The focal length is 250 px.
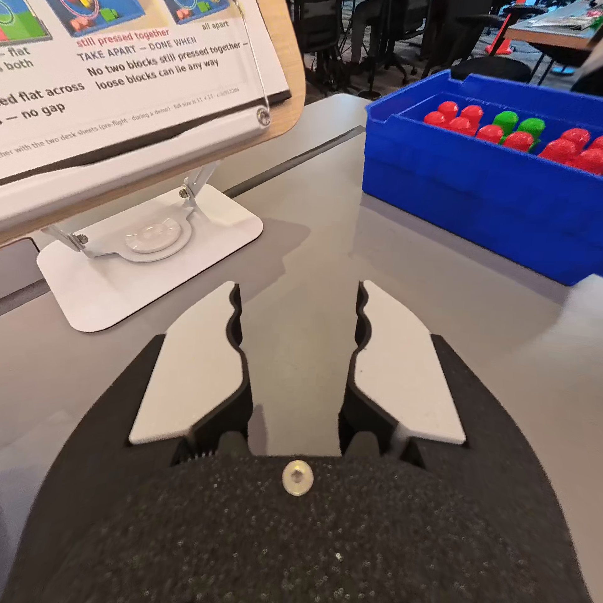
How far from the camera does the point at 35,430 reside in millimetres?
189

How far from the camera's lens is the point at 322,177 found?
396mm

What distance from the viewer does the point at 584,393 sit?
20.1 cm

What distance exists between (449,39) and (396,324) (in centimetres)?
222.4

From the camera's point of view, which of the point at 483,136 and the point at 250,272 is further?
the point at 483,136

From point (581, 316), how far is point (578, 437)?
12.4 centimetres

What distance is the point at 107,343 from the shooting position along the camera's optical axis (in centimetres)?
23.1

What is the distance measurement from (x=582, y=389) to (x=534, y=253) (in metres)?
0.137

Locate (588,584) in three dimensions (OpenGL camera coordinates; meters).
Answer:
(0.159, -0.157, -0.141)

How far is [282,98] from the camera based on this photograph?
21.7cm

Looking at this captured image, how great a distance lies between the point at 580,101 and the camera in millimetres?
305

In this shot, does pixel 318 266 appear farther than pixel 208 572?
Yes

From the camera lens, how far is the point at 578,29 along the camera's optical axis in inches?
40.74

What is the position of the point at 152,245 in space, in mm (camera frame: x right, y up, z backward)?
(-169, 64, -289)

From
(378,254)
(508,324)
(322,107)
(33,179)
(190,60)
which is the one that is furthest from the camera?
(322,107)

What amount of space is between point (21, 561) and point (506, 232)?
368 mm

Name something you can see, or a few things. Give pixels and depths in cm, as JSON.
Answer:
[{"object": "tilted printed sheet", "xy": [130, 70], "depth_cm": 15.8}, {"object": "white stand", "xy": [107, 283], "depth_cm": 26.8}, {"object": "bin", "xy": [474, 201], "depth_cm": 27.2}]

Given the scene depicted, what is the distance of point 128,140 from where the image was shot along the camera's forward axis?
0.163 meters
